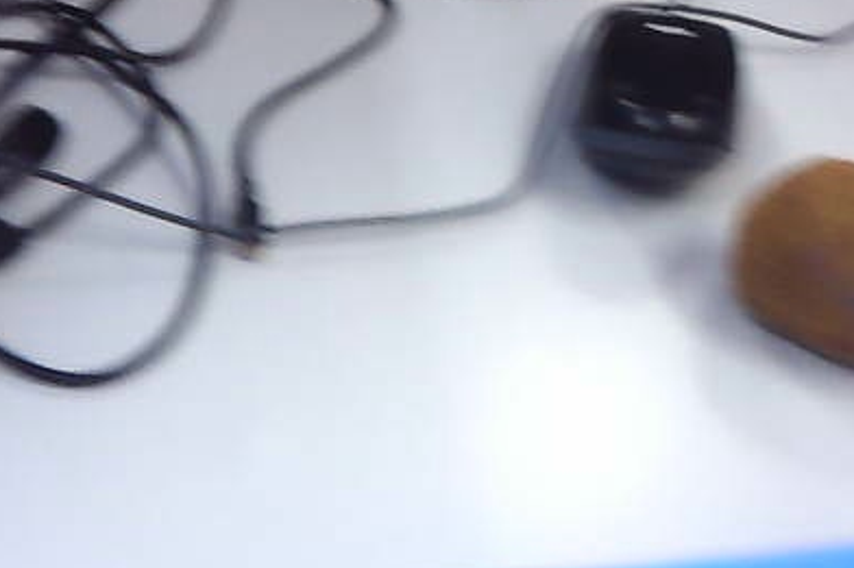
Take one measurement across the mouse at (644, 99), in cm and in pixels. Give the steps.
Actual span ≈ 5.0 cm
Edge pixels: (583, 90), (733, 113)
Span in the image = sqrt((733 - 583)^2 + (113 - 90)^2) = 152 px
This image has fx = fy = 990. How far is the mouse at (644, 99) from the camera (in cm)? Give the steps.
Depth = focal length * actual span / span in the image = 990 * 5.0 / 152 = 32.6 cm
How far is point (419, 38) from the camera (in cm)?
41.5
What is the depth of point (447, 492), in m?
0.273
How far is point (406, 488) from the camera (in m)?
0.272
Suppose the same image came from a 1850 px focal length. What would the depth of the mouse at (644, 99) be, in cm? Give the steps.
Depth = focal length * actual span / span in the image = 1850 * 5.0 / 152 = 60.9 cm
